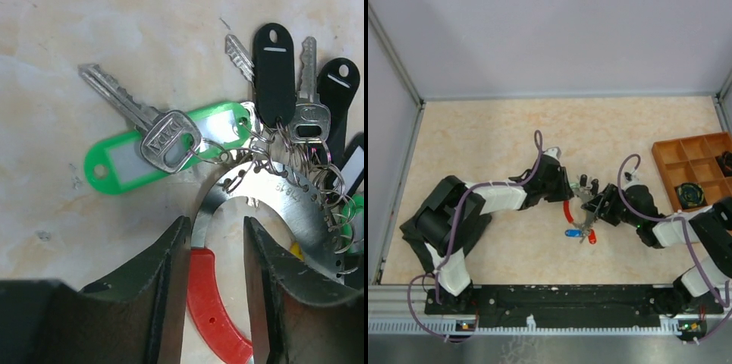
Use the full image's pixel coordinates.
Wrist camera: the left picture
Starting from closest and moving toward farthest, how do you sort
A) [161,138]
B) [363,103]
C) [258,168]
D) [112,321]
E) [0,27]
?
[112,321], [0,27], [161,138], [258,168], [363,103]

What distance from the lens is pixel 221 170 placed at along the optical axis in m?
0.155

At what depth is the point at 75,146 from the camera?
0.430 feet

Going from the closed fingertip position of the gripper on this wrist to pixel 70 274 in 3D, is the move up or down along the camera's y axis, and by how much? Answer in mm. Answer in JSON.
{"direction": "down", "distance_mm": 19}

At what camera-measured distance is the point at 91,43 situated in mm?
126

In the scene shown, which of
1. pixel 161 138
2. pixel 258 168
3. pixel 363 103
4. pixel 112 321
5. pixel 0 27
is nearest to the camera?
pixel 112 321

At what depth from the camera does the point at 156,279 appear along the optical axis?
0.264 ft

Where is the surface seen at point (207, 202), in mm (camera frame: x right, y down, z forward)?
(12, 10, 155)

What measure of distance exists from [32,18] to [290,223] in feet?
0.475

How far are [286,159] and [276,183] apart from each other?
0.047ft

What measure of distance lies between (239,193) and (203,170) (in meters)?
0.022

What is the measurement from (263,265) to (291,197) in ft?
0.290

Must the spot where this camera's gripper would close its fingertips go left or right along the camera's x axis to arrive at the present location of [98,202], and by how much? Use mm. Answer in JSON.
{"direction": "left", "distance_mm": 50}

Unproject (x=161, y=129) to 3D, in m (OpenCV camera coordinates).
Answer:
(-0.008, -0.022, 0.138)

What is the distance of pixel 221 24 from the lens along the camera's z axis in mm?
142

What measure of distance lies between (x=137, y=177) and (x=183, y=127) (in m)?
0.029

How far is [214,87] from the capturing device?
146 mm

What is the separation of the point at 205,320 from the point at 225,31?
0.138 m

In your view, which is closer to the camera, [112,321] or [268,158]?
[112,321]

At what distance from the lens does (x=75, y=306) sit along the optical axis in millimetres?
41

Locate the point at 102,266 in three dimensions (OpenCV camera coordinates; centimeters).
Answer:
(-3.4, 3.6, 14.5)

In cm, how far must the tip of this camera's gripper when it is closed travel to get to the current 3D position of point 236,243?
2.7

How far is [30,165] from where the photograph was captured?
0.127 m

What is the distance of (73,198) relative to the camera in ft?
0.441

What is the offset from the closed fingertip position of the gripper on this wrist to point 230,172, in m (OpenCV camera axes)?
(0.008, -0.024, 0.006)

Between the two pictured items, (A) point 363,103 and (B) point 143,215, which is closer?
(B) point 143,215
